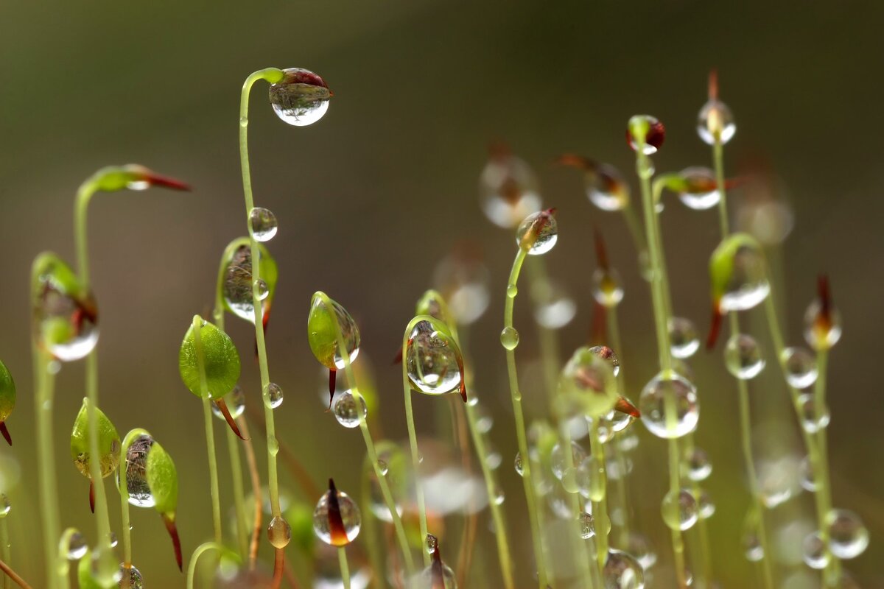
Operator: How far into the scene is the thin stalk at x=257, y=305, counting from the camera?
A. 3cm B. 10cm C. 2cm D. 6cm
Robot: A. 3cm
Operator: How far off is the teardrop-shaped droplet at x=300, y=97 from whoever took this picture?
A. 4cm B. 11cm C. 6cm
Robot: A. 4cm
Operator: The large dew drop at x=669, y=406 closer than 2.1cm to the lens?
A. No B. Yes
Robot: A. No
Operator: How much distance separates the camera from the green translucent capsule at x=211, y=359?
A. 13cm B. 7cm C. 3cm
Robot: C. 3cm
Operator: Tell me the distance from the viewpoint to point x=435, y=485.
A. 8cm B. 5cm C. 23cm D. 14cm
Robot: B. 5cm
